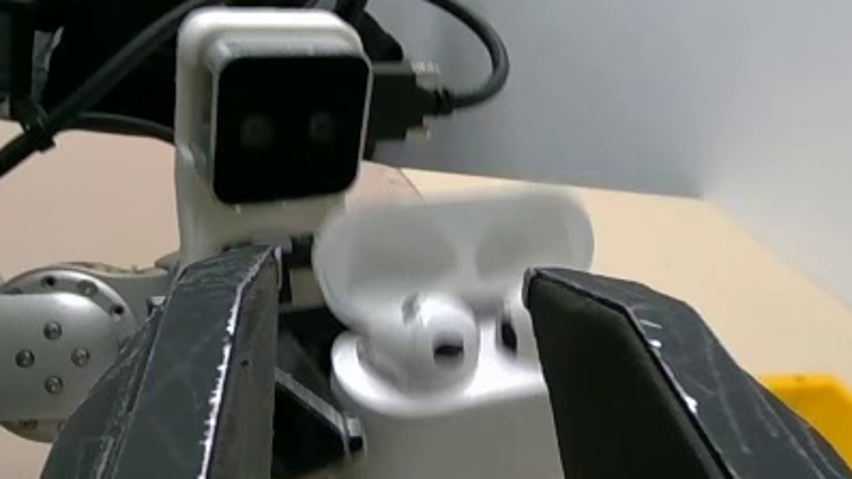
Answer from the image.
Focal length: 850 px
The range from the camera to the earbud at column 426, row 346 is 16.3cm.
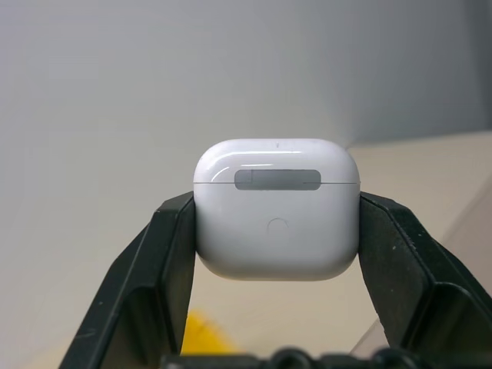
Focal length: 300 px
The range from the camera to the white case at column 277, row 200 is 8.6cm.
